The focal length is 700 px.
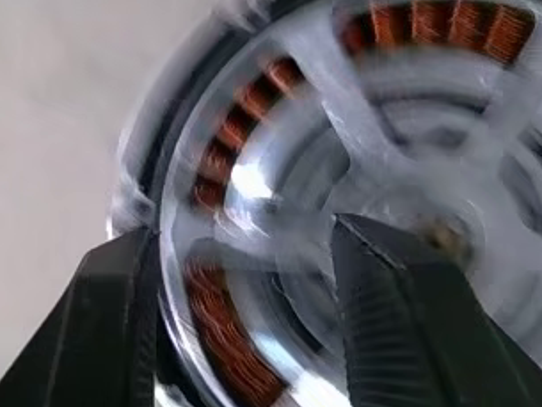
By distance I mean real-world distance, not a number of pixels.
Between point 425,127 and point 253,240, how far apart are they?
0.034m

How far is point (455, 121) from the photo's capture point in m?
0.117

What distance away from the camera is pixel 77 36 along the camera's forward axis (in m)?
0.150

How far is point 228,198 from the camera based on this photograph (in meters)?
0.117

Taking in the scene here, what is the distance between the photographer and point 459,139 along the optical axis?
4.60 inches

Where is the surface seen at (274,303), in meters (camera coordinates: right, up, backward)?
(0.000, -0.016, -0.116)

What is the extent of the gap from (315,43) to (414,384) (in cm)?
6.5

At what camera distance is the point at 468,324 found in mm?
71

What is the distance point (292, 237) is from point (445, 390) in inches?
2.17

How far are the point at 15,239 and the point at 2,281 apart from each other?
0.42 inches

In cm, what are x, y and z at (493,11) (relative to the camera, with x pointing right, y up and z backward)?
(3.6, 3.1, -11.7)

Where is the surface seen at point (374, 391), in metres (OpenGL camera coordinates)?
(0.012, -0.022, -0.083)

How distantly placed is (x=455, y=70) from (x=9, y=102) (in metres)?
0.096

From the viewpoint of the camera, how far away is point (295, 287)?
0.117m

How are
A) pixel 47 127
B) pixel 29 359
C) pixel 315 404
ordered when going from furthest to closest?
1. pixel 47 127
2. pixel 315 404
3. pixel 29 359

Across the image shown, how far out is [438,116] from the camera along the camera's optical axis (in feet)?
0.385

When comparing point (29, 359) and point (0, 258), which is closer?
point (29, 359)

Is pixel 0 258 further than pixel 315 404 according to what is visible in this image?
Yes

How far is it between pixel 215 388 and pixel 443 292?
52 mm

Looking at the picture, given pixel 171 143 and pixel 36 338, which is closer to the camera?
pixel 36 338

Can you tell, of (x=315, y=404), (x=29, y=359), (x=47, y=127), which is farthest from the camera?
(x=47, y=127)

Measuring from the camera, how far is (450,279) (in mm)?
77

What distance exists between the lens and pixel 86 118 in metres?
0.152
